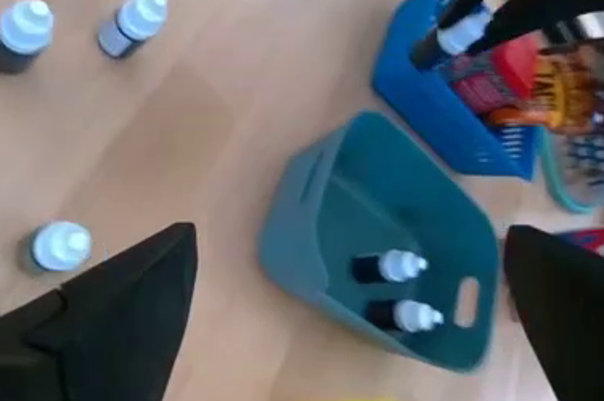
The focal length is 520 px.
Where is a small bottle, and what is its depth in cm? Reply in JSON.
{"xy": [134, 26], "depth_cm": 23.4}
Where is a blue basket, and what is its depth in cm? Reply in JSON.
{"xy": [482, 151], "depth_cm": 39.4}
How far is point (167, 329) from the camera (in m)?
0.09
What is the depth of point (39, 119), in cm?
22.8
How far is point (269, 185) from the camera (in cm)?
30.4
